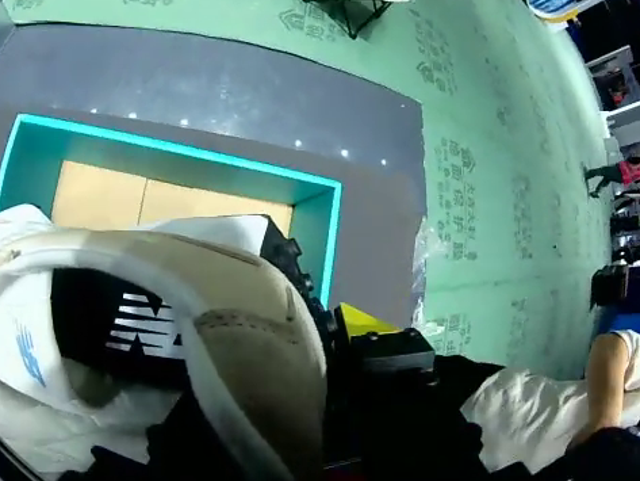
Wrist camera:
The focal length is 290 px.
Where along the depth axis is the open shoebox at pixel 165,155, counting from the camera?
around 236 millimeters
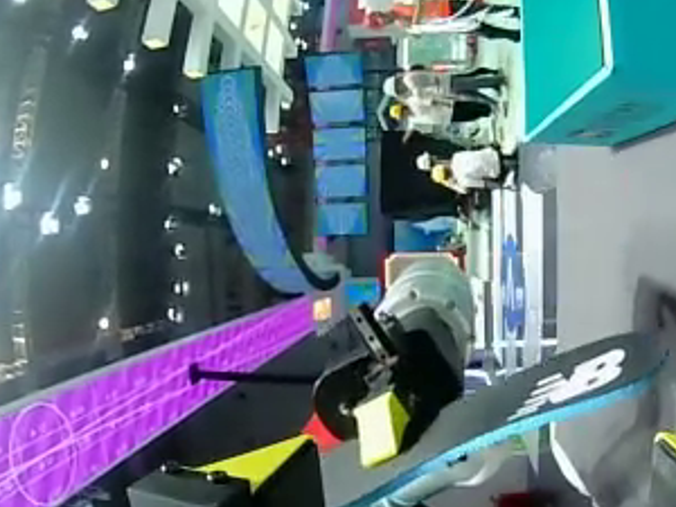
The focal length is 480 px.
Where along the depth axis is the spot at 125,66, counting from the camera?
around 6246 millimeters
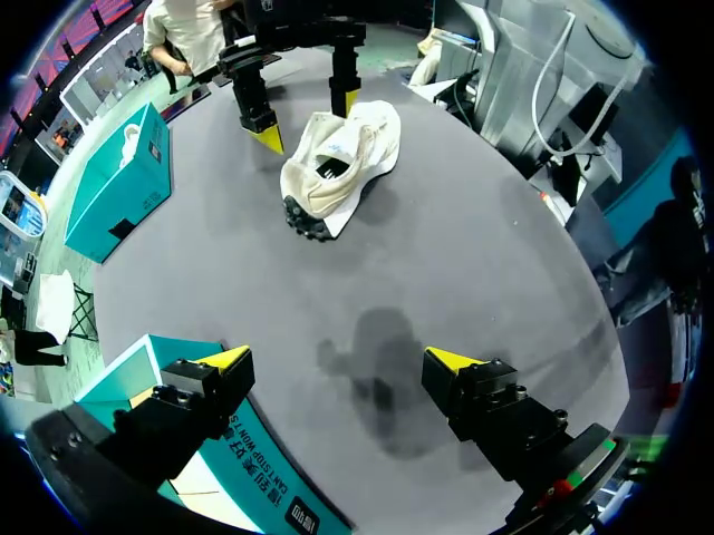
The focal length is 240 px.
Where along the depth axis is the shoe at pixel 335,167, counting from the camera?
around 326 millimeters
